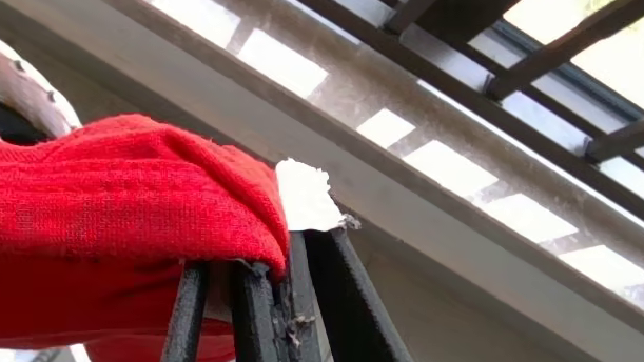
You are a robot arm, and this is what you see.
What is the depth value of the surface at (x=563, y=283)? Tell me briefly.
The camera is separated from the surface at (x=563, y=283) by 85.3 cm.
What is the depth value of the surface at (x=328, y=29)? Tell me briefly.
The camera is separated from the surface at (x=328, y=29) by 77.8 cm.
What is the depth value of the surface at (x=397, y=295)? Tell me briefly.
The camera is separated from the surface at (x=397, y=295) by 103.8 cm.
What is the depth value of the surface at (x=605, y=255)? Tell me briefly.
The camera is separated from the surface at (x=605, y=255) by 83.9 cm.
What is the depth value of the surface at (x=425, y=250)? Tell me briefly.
The camera is separated from the surface at (x=425, y=250) by 97.6 cm.
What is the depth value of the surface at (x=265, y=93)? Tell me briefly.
The camera is separated from the surface at (x=265, y=93) by 75.2 cm.
